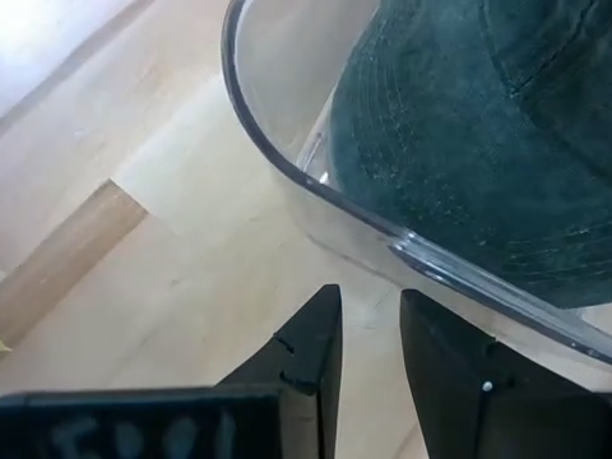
Q: How far back from the lens is the point at 199,323 (centimeters)? Answer in JSON.
A: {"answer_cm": 16.8}
Q: Estimate the true distance between the point at 5,348 and the point at 397,332. Answer in centimeters. Answer in JSON.
A: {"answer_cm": 15.2}
Q: Compute the depth of the point at 54,93 in camera coordinates. Answer in centimeters. Answer in JSON.
A: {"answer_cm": 18.0}
Q: 11 centimetres — is the point at 170,72 closer than that to the camera? Answer in JSON.
A: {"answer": false}
Q: distance from camera to the point at 5,348 (centimeters)? Answer in JSON.
A: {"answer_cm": 16.3}
